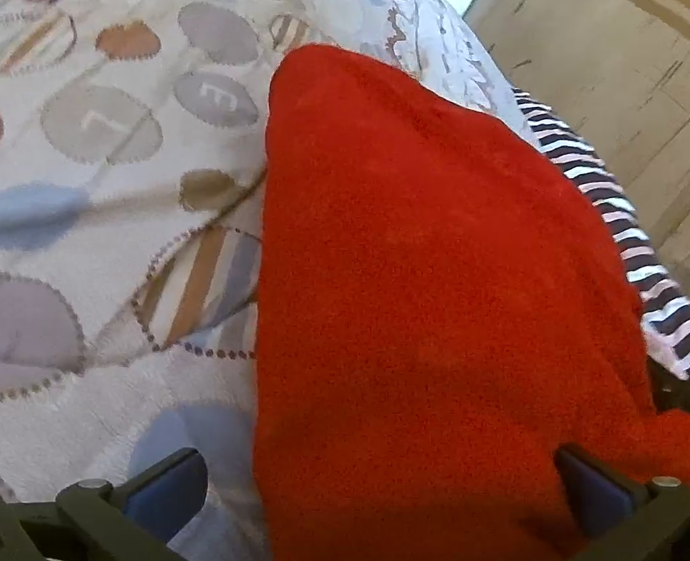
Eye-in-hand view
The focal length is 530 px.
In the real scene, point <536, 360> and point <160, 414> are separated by 12.6 centimetres, point to point.
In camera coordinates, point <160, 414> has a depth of 17.4 centimetres.
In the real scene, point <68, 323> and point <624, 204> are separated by 64.5 centimetres, point to point.
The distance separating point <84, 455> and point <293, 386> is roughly 7.5 centimetres.
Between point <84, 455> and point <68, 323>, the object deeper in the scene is point <68, 323>.
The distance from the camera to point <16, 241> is 18.7 centimetres.
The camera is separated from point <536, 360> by 14.8 centimetres.
